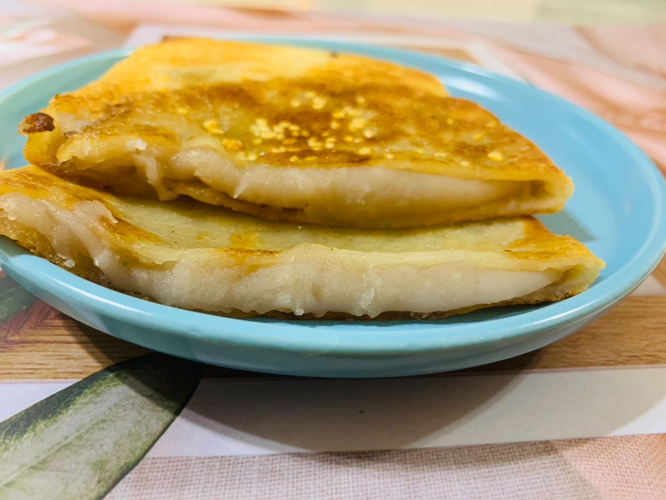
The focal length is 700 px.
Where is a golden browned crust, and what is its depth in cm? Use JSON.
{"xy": [278, 119], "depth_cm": 18.8}
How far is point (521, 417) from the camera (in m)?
0.15
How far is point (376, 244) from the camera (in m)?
0.17
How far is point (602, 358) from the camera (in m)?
0.17
